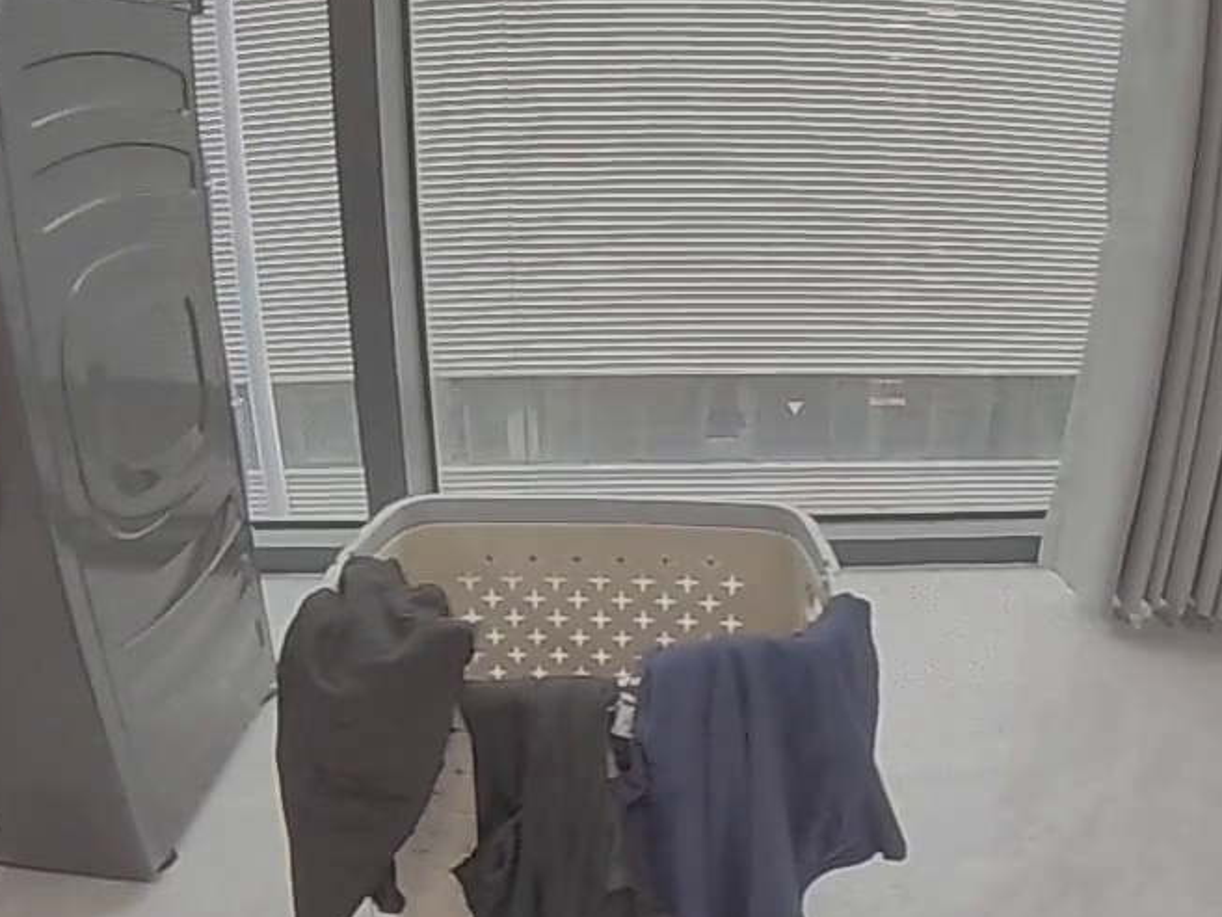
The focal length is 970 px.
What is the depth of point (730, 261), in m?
1.408
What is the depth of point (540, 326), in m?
1.449
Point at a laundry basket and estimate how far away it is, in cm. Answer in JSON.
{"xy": [558, 579], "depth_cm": 88.2}
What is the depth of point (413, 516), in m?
0.851
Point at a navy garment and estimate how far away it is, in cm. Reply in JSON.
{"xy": [757, 797], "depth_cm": 62.0}
